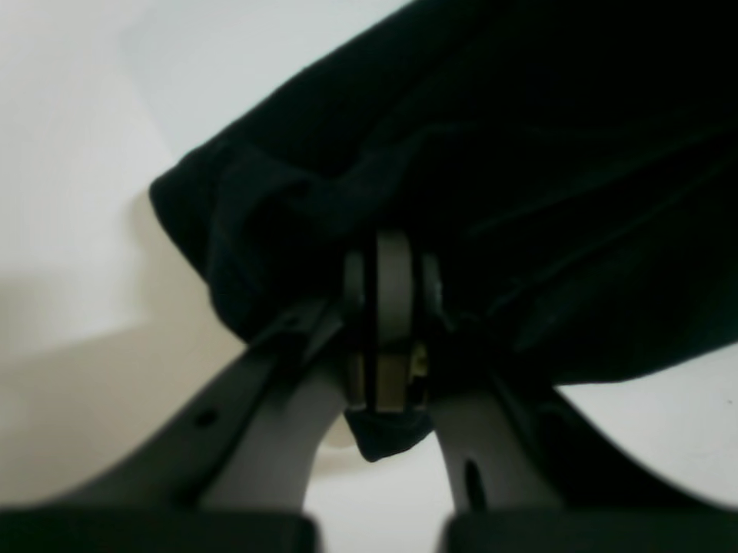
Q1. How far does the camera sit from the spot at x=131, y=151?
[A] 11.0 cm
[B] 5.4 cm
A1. A

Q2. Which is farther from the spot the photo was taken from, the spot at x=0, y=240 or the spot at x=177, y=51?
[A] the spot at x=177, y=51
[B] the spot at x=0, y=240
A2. B

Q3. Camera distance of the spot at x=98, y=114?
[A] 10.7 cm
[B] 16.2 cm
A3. A

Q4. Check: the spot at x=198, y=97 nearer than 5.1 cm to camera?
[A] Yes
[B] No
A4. B

